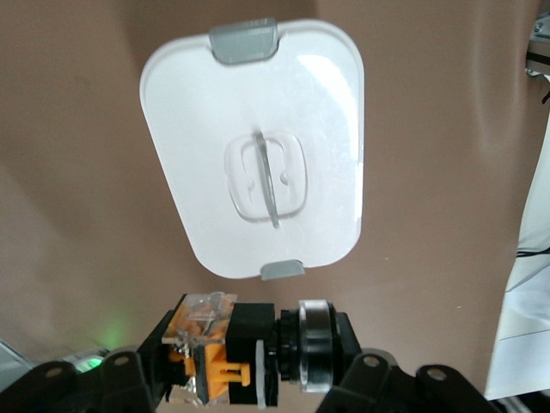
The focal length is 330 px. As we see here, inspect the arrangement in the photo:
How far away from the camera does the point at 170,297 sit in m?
0.724

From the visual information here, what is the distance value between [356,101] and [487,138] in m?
0.349

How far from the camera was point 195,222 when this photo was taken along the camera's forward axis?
17.04 inches

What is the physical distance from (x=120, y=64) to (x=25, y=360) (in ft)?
2.516

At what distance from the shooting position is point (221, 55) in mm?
320

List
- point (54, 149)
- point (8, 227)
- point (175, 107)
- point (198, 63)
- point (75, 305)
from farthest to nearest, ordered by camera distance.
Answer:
point (75, 305) → point (8, 227) → point (54, 149) → point (175, 107) → point (198, 63)

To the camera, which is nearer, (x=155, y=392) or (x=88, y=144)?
(x=155, y=392)

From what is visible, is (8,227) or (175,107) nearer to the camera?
(175,107)

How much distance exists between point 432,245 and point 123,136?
0.633 m

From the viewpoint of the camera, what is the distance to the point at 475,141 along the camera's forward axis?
0.574 meters

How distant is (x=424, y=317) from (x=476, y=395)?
85.6 cm

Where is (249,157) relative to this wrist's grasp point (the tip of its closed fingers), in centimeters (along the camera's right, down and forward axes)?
(-2.2, -12.3, 22.5)

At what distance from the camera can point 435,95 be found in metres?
0.522

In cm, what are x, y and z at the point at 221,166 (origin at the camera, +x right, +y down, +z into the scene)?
(-6.6, -5.1, 39.2)

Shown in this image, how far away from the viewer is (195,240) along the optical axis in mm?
449

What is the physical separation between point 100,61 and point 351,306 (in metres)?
0.698

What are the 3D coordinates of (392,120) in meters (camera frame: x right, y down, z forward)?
(0.186, -0.145, 0.540)

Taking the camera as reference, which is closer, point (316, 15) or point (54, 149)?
point (316, 15)

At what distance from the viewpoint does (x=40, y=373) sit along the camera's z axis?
0.334ft

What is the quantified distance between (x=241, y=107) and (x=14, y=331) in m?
0.776

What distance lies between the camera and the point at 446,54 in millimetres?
489

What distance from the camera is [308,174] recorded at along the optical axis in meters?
0.411

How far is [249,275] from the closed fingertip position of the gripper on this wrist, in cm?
33.6

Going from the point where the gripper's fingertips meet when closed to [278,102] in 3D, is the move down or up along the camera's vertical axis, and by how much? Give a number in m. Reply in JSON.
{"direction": "up", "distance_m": 0.177}

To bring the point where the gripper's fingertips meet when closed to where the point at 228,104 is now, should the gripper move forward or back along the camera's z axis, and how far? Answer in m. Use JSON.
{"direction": "forward", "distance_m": 0.188}

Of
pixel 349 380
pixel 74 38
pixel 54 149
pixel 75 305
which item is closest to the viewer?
pixel 349 380

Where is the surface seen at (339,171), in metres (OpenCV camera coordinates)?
(0.077, -0.048, 0.412)
